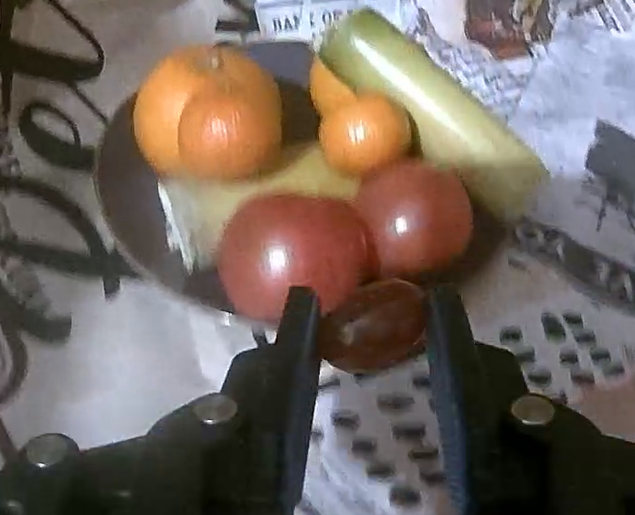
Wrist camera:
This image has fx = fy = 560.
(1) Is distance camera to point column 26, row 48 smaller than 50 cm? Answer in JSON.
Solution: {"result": true}
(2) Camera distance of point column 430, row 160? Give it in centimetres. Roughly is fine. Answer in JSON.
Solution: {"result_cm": 22}
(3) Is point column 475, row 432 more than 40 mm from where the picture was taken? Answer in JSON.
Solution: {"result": true}
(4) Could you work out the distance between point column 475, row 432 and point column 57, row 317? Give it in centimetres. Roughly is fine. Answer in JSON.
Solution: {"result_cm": 18}
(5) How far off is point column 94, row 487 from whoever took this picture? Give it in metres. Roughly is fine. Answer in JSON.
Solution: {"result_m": 0.07}
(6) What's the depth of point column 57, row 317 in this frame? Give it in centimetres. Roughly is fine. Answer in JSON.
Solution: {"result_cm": 21}
